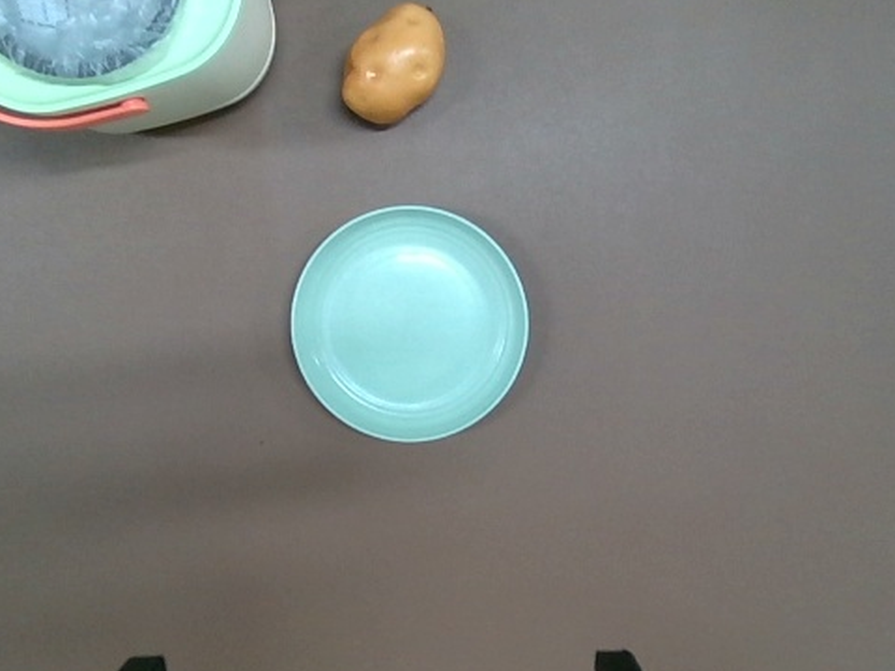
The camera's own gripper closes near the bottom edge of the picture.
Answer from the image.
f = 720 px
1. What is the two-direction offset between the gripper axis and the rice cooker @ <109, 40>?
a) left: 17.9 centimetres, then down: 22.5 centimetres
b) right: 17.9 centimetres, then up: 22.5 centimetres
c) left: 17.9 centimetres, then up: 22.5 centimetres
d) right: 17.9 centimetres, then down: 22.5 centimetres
c
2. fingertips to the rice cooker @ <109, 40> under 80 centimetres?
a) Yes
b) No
a
